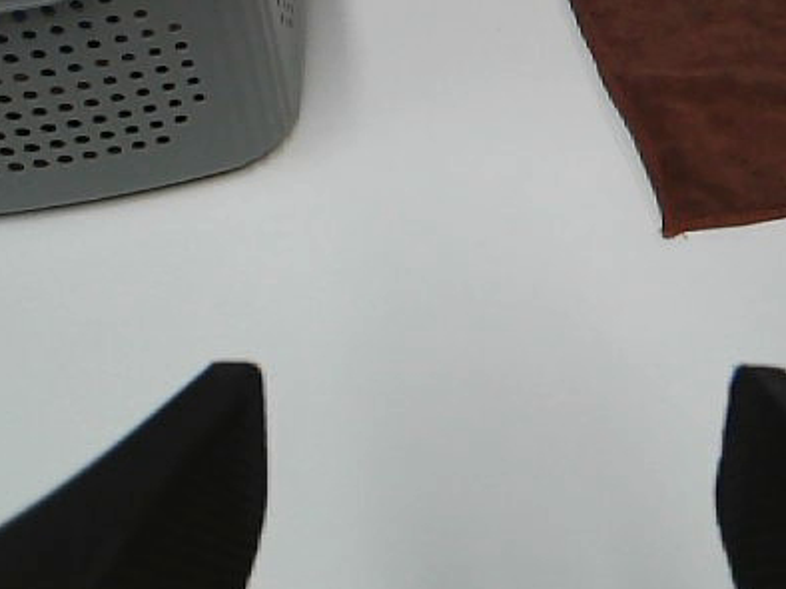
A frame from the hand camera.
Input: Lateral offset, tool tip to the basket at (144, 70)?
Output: 14.3 cm to the left
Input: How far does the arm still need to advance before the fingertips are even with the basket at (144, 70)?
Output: 30.4 cm
